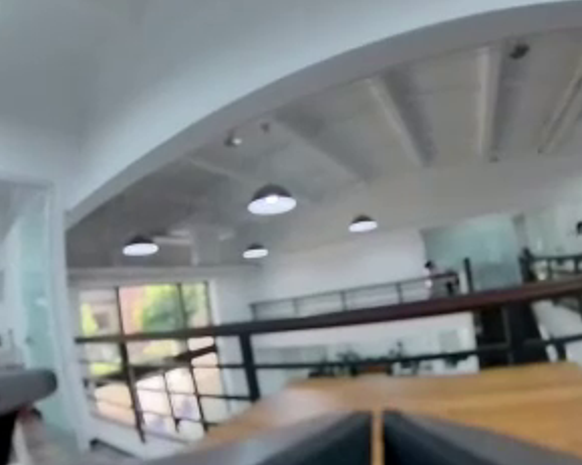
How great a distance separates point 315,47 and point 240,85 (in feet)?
1.496

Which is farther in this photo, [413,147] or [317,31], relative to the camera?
[413,147]

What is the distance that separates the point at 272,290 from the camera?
7.568 metres

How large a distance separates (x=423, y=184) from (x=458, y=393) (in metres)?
6.164

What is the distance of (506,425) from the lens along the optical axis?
0.427m

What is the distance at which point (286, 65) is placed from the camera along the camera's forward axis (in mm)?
1471

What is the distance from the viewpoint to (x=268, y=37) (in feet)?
5.249

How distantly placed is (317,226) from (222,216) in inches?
85.05

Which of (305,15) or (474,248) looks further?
(474,248)

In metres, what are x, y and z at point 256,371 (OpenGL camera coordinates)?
(-0.200, -0.706, -1.498)

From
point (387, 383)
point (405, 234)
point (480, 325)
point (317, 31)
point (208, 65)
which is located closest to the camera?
point (387, 383)

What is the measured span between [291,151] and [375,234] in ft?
8.486

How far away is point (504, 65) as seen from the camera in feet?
9.985

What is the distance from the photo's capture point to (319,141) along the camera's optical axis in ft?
16.769

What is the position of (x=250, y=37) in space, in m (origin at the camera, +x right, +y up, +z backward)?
(-0.281, 1.137, -1.688)

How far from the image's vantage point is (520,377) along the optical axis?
0.608m

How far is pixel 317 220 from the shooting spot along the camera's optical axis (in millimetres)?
7212

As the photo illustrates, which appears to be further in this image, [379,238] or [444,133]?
[379,238]

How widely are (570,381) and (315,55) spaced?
1631mm

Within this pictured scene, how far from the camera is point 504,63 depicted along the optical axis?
3.015 meters

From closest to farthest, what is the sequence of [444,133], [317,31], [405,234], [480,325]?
[317,31] < [480,325] < [444,133] < [405,234]

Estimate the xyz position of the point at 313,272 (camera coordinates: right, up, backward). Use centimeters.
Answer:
(49.8, -93.5, -706.5)

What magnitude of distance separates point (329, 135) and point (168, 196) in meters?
3.591
